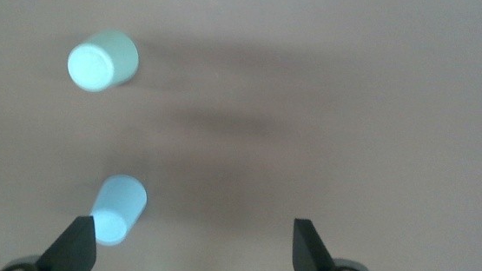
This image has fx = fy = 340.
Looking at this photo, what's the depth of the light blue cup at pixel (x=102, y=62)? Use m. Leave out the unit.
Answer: 0.391
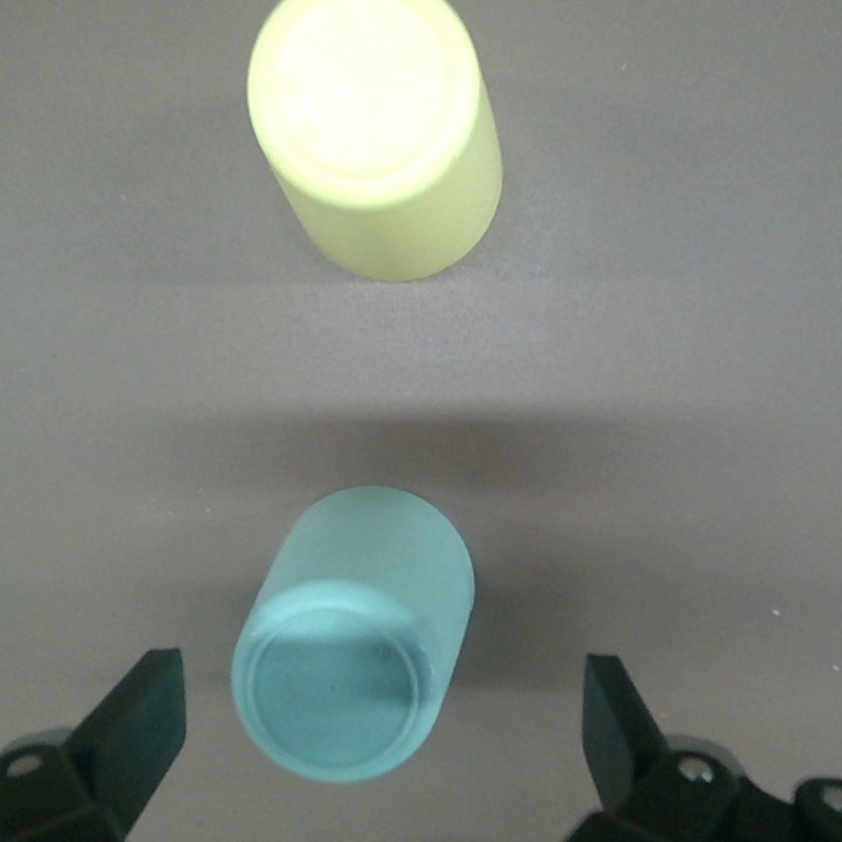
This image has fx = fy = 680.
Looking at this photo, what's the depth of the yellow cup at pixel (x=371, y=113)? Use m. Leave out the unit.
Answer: 0.160
